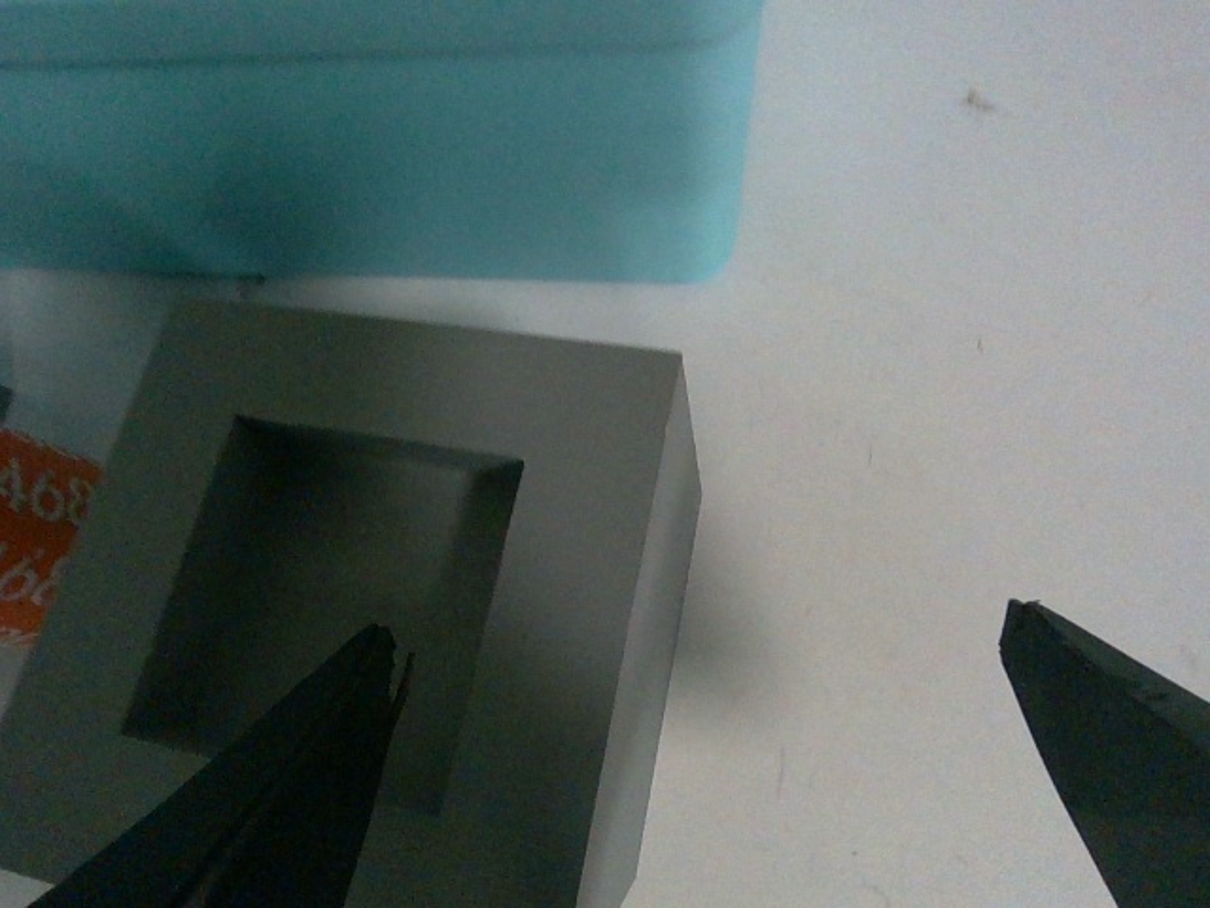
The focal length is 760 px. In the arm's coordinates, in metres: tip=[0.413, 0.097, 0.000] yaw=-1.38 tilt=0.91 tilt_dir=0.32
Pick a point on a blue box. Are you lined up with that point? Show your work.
Blue box: at (220, 137)
Where the gripper would land if lowered vertically: (694, 689)
Error right in the image ≈ -0.094 m
Error up in the image ≈ 0.105 m
Image right, in the arm's axes = (cos(yaw), sin(yaw)) = (cos(-1.38), sin(-1.38)) = (0.190, -0.982)
Image up, in the arm's axes = (-sin(yaw), cos(yaw)) = (0.982, 0.190)
Move = error right * image right + error up * image up = -0.094 * (0.190, -0.982) + 0.105 * (0.982, 0.190) = (0.085, 0.112) m
Target = tip + move = (0.413, 0.097) + (0.085, 0.112) = (0.498, 0.209) m
Length of the move = sqrt(0.085^2 + 0.112^2) = 0.141 m
Lined up (within 0.02 m)? 0.141 >= 0.02, so no
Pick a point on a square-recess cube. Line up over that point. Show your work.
Square-recess cube: at (484, 492)
Where the gripper would land if lowered vertically: (694, 689)
Error right in the image ≈ -0.030 m
Error up in the image ≈ 0.024 m
Image right, in the arm's axes = (cos(yaw), sin(yaw)) = (cos(-1.38), sin(-1.38)) = (0.190, -0.982)
Image up, in the arm's axes = (-sin(yaw), cos(yaw)) = (0.982, 0.190)
Move = error right * image right + error up * image up = -0.030 * (0.190, -0.982) + 0.024 * (0.982, 0.190) = (0.018, 0.034) m
Target = tip + move = (0.413, 0.097) + (0.018, 0.034) = (0.431, 0.131) m
Length of the move = sqrt(0.018^2 + 0.034^2) = 0.038 m
Lined up already (within 0.02 m)? 0.038 >= 0.02, so no
